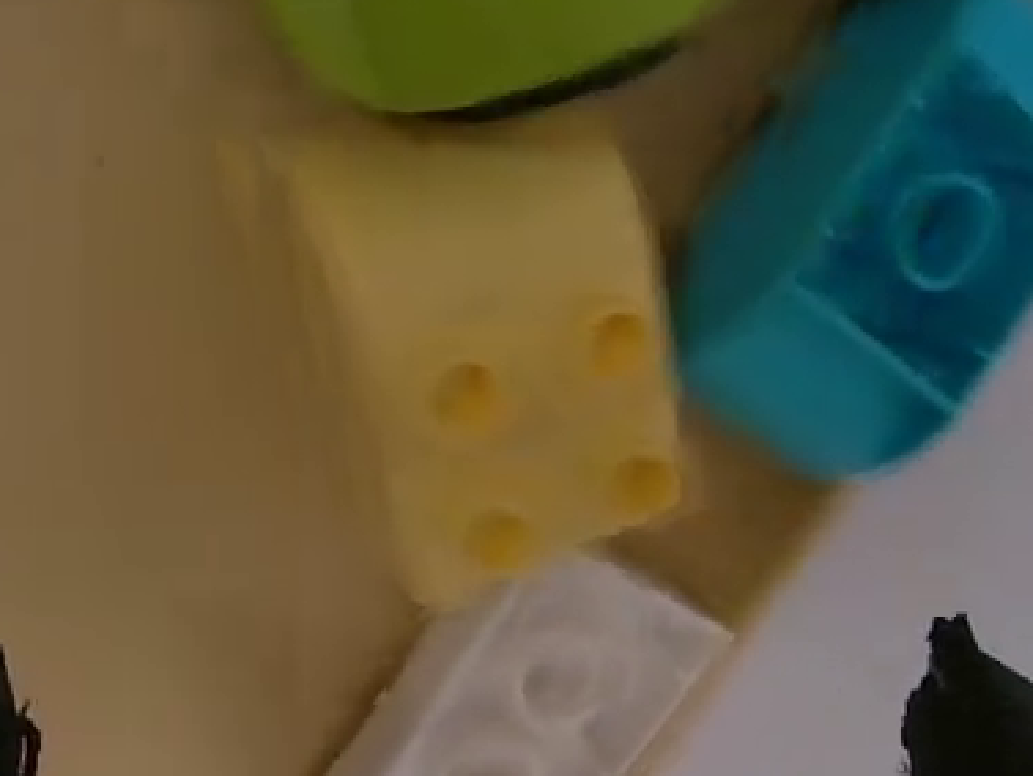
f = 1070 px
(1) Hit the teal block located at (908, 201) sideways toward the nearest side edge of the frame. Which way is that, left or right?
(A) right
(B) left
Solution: (A)
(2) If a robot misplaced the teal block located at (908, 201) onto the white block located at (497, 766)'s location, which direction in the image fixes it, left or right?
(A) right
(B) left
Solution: (A)
